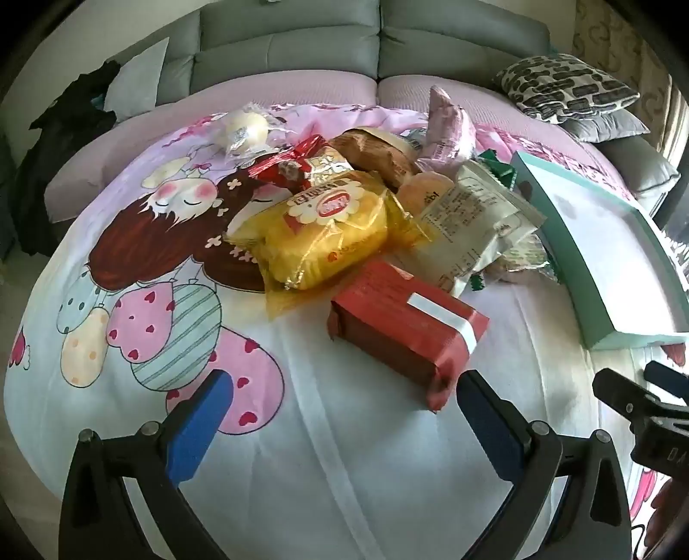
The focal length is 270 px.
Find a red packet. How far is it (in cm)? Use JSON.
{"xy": [398, 318], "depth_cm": 11.8}
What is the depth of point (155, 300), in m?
0.15
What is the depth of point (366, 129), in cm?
19.8
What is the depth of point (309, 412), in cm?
11.4
